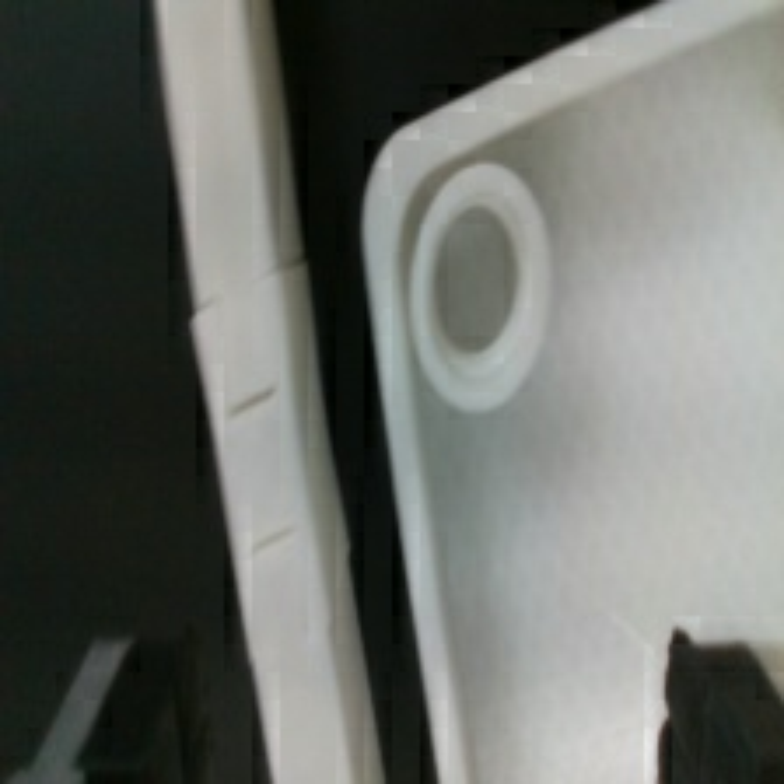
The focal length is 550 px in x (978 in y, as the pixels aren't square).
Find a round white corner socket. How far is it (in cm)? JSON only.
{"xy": [484, 379], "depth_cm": 13.6}
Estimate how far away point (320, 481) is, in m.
0.149
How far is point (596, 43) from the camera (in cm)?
12.4
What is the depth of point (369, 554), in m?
0.168
